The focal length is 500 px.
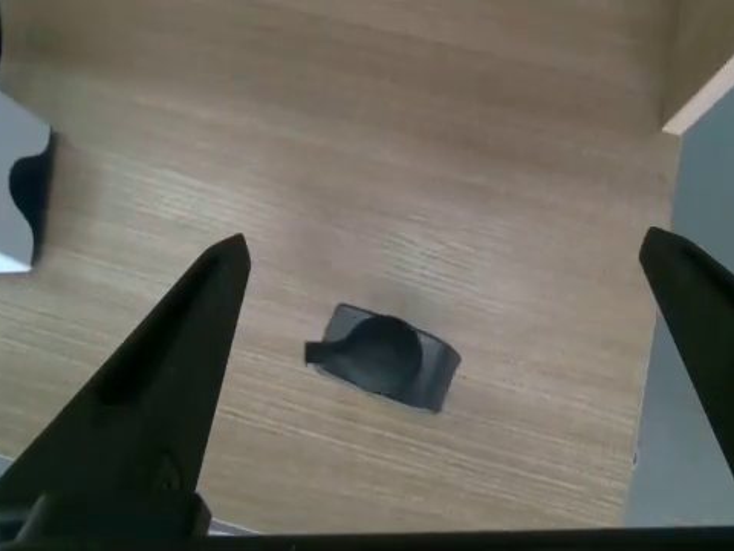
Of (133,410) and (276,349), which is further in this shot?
(276,349)

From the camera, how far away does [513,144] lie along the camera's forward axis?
35.4 centimetres

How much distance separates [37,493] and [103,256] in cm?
32.2

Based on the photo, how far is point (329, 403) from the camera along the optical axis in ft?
1.064

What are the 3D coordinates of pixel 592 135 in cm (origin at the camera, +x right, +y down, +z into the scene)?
(16.5, -10.3, 35.2)

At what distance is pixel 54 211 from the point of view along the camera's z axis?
362mm

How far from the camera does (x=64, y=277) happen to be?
1.154ft

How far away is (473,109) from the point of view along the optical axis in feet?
1.184

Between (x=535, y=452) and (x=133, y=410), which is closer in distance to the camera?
(x=133, y=410)

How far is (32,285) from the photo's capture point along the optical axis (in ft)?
1.154

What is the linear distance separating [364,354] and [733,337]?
133 mm

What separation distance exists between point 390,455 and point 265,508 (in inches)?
3.28

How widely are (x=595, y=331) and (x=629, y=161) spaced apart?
0.127 meters

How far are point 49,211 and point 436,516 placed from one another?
1.087 feet

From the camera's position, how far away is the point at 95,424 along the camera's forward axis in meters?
0.074

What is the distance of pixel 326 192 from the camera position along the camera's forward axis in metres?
0.354

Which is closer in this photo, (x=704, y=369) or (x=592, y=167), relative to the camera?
(x=704, y=369)

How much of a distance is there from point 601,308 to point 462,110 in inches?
6.75

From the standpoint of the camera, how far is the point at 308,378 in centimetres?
32.8

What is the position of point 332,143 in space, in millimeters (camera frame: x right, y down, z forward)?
(-24, -96, 361)

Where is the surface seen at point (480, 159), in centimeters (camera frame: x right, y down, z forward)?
(8.2, -8.3, 35.3)
